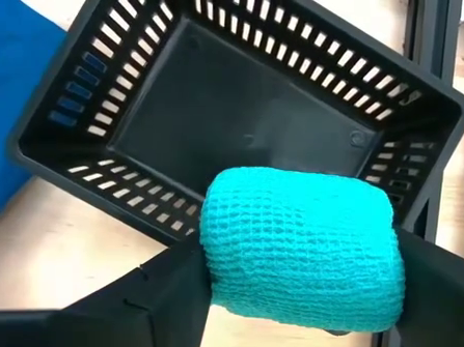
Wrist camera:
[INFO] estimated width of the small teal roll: 5.2 cm
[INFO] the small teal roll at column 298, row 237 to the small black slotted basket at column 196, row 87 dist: 12.8 cm
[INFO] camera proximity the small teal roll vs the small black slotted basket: the small teal roll
